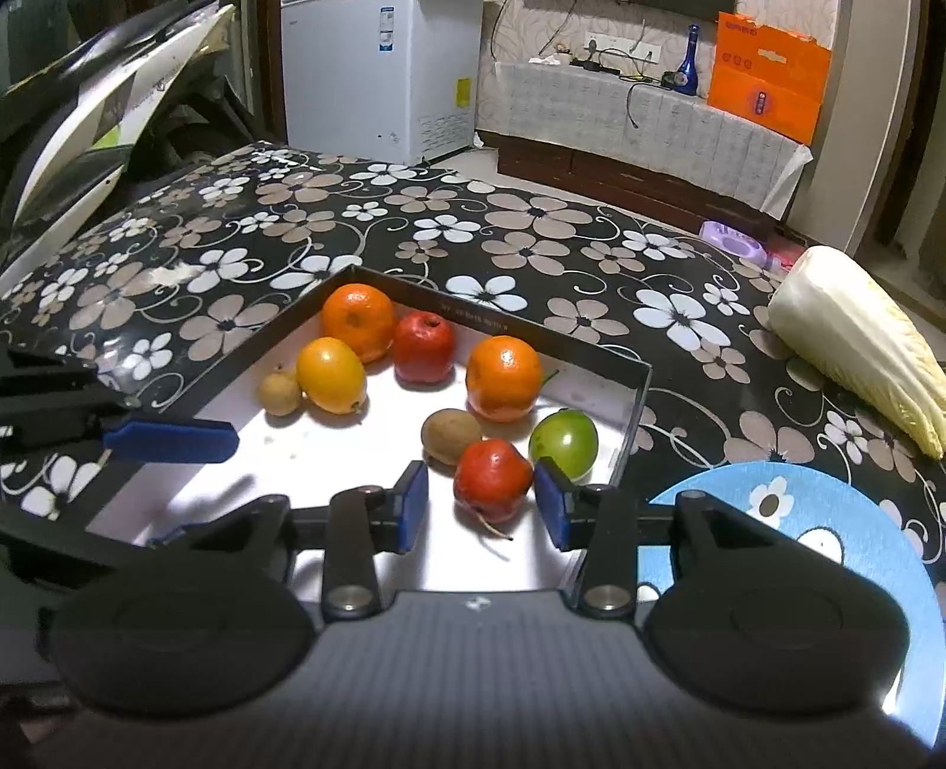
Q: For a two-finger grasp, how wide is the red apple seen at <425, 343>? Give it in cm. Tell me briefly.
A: Something like 3.2 centimetres.
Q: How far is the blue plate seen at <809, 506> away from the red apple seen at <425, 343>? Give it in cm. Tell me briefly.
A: Close to 20.6 centimetres.
